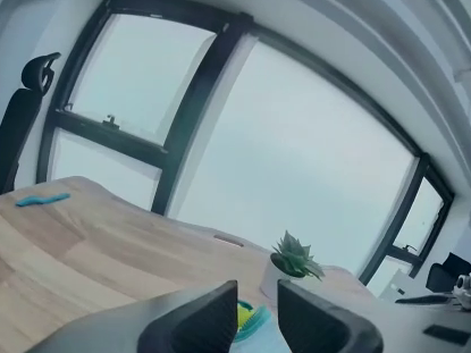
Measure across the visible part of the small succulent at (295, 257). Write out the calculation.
Physical size ~ 13.9 cm
Opposite edges: (277, 246), (322, 275)
Size in pixels = sqrt((322 - 277)**2 + (275 - 246)**2) = 54 px
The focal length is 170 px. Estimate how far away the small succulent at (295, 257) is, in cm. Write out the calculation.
Distance from the camera = focal length * physical size / size in pixels = 170 * 13.9 / 54 = 43.8 cm
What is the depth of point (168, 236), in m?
0.486
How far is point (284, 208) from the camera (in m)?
1.054
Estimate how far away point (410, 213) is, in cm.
123.9
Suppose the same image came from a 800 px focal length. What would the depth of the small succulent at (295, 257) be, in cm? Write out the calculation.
Distance from the camera = focal length * physical size / size in pixels = 800 * 13.9 / 54 = 205.9 cm
